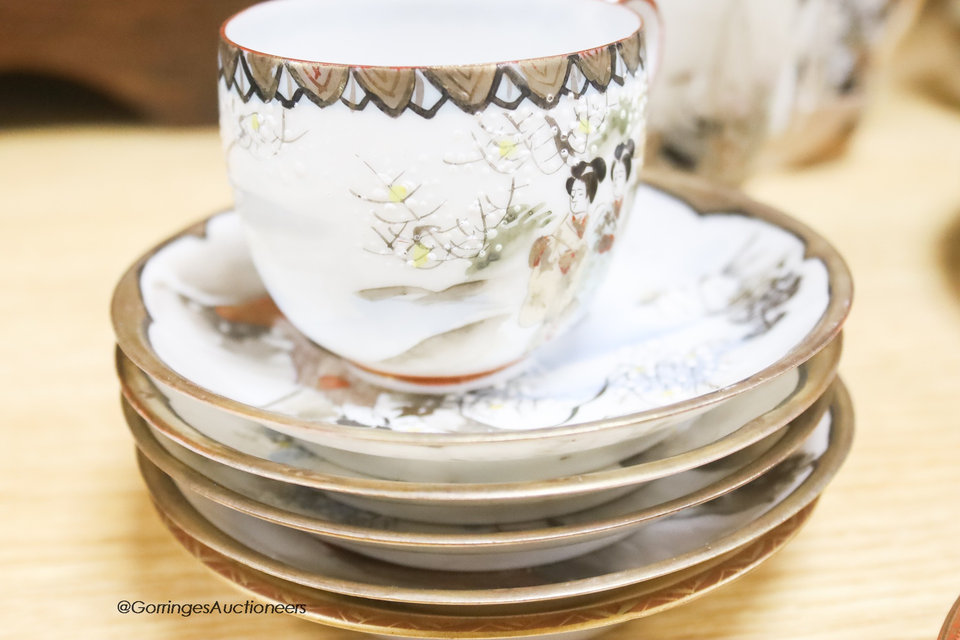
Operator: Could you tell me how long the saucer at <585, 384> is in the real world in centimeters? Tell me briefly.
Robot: Approximately 13.0 centimeters.
